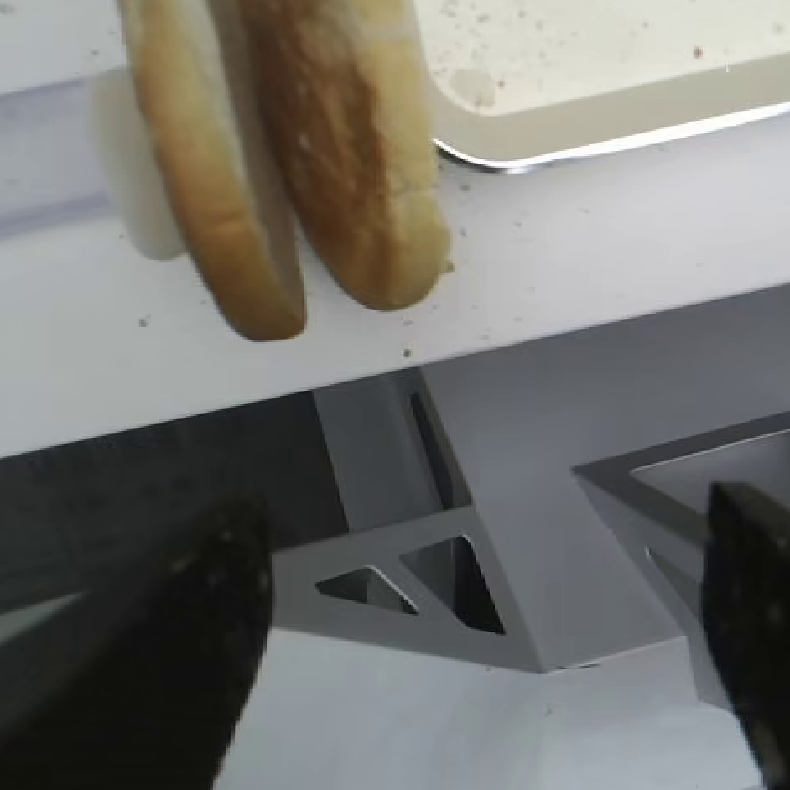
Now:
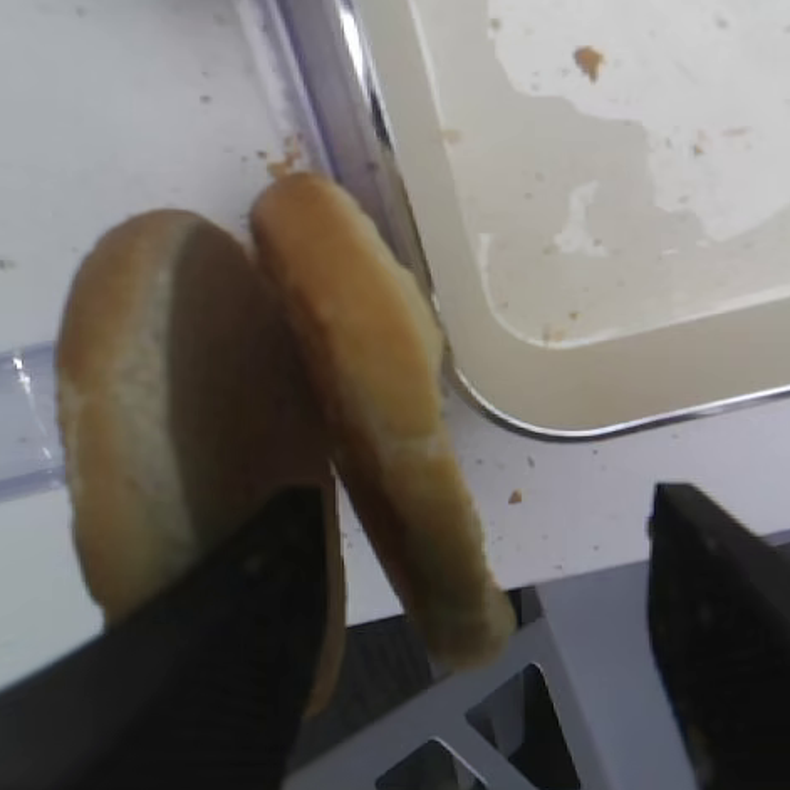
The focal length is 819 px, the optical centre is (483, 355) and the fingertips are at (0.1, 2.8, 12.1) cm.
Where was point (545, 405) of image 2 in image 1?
[480, 146]
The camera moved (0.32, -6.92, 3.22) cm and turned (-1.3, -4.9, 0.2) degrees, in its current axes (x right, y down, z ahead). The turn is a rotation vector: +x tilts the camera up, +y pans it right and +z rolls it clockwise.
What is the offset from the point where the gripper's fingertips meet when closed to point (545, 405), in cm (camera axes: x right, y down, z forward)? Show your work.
Match in image 1: (480, 146)
Lens distortion: small
Corrected for the turn = (480, 146) rotated by (1.3, 4.9, -0.2) degrees = (550, 125)
Disparity in y = 125 − 405 = -280 px
Pixels from centre = 125 − 355 = -230 px
Depth = (focal length × move down − pixels from centre × move ahead) / disparity = (819 × (-6.92) − (-230) × 3.22) / (-280) = (-5667.48 − (-740.6)) / (-280) = -4926.88 / (-280) = 17.6 cm
Right of the camera = (x − centre x) × depth / focal length = (545 − 483) × 17.6 / 819 = 1.3 cm
Down from the camera = (y − centre y) × depth / focal length = (405 − 355) × 17.6 / 819 = 1.1 cm
From the fingertips = (right, down, depth) − fingertips = (1.3, 1.1, 17.6) − (0.1, 2.8, 12.1) = (1.2, -1.7, 5.5) cm
Is that point where the fingertips would close? no
